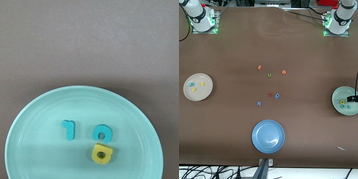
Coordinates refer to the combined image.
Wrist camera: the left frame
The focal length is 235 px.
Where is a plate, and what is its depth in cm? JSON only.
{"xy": [58, 174], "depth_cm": 31.7}
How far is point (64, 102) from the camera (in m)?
0.290
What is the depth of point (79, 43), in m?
0.281
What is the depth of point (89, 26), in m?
0.275
